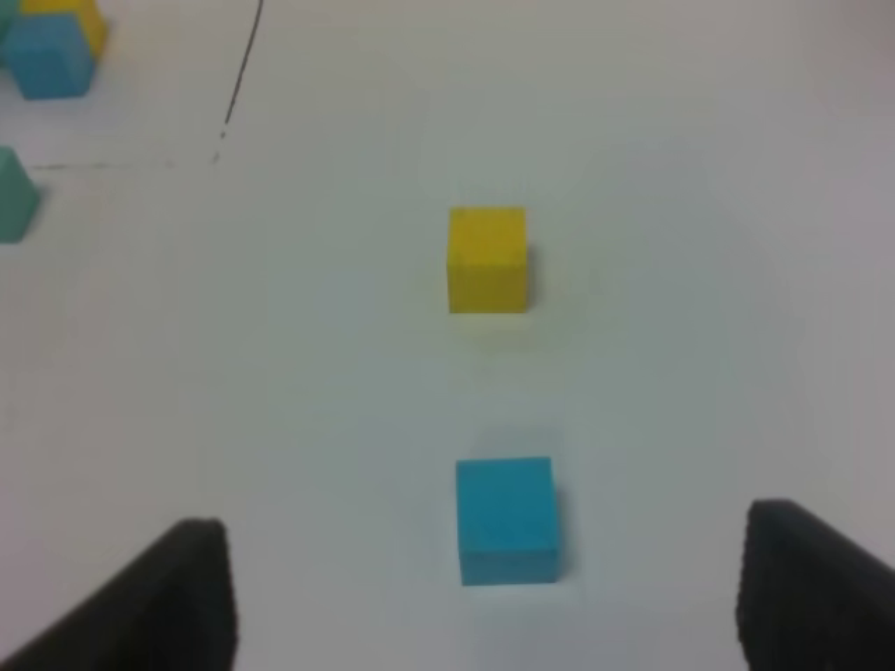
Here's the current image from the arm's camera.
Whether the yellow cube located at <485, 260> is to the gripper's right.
Yep
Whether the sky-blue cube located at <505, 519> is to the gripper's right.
Yep
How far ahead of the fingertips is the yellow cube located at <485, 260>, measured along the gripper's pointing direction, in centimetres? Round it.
31 cm
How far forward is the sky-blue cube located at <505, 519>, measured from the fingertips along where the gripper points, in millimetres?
187 mm
